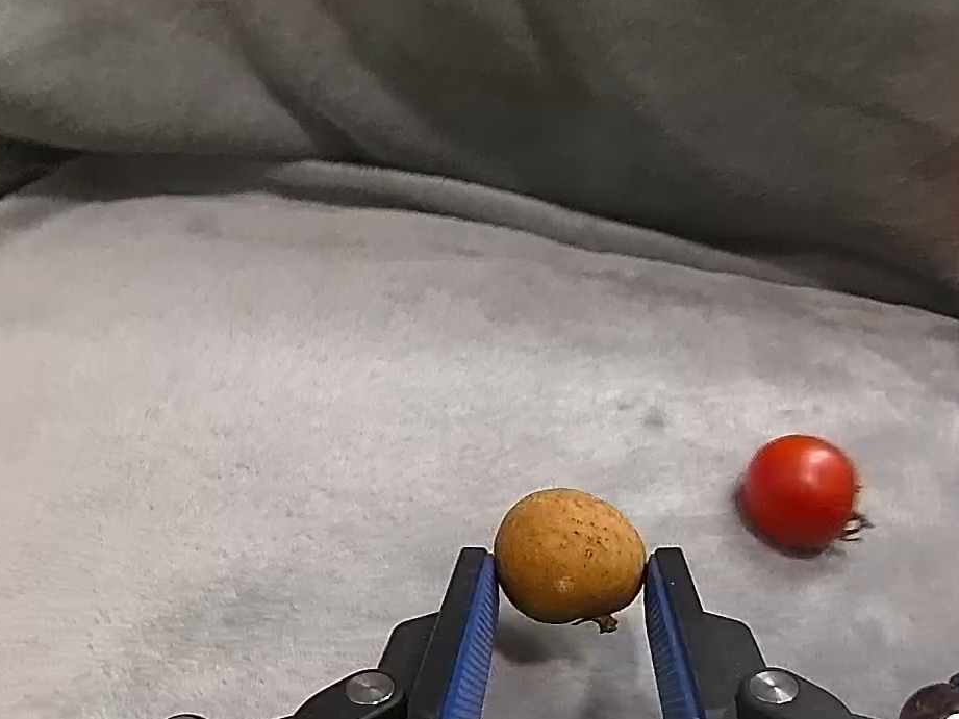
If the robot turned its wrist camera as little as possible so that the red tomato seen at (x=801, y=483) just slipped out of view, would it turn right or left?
Left.
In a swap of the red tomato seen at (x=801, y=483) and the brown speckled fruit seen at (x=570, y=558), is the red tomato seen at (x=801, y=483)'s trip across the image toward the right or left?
Left.
